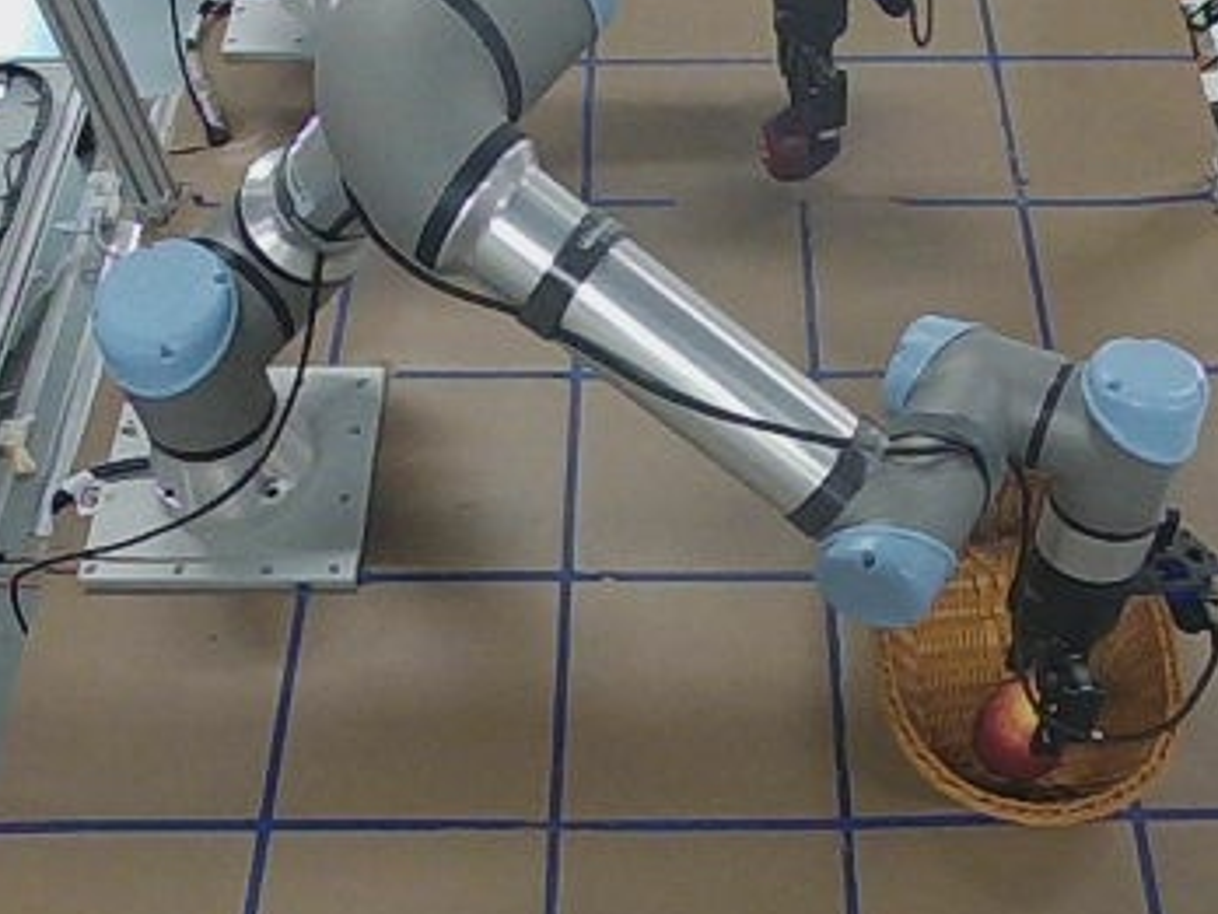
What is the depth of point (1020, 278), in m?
1.358
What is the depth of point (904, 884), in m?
1.036
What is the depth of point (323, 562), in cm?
117.7
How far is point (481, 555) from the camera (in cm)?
119.4
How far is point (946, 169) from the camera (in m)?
1.442
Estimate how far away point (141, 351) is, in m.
1.015
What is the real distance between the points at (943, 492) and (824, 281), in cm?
66.0
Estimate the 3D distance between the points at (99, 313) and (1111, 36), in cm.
120.5
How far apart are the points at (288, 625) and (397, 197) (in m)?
0.535
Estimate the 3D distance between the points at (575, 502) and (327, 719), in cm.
30.5
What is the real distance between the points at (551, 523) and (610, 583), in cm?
8.8
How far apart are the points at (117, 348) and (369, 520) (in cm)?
26.7
